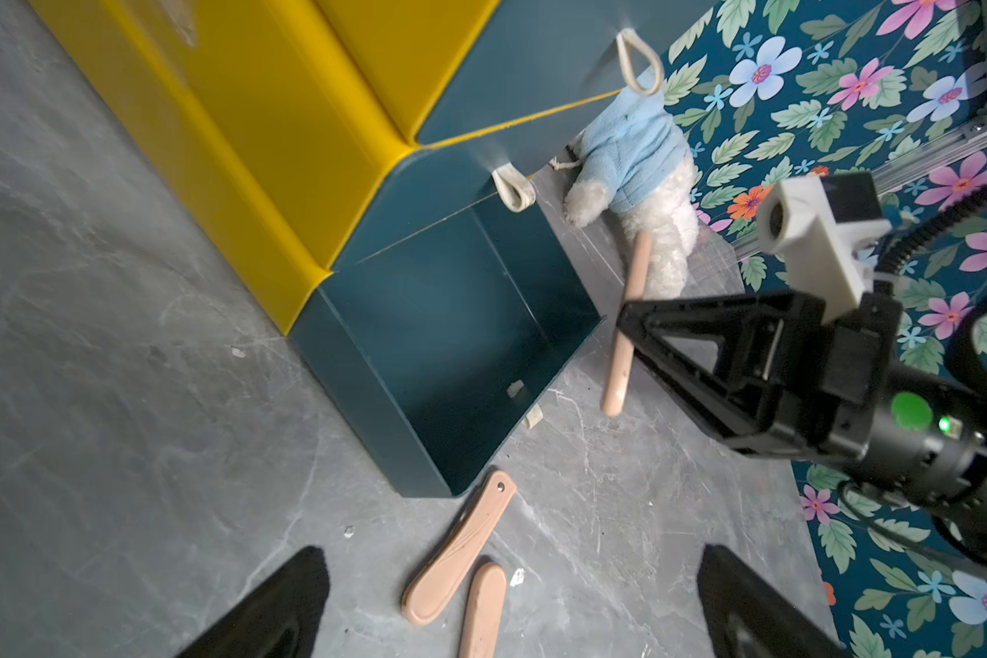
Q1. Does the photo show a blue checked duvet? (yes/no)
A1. No.

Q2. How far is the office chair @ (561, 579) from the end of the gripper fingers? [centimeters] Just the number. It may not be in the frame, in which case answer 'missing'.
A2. missing

Q3. How far must you still advance to be level with the bottom drawer @ (442, 321)? [centimeters] Just the number. It may not be in the frame, in which case answer 'missing'.
A3. 19.6

